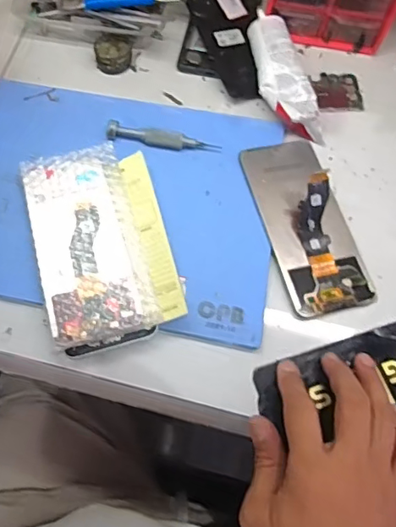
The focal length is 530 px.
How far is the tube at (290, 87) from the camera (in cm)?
52.9
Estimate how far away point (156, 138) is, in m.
0.49
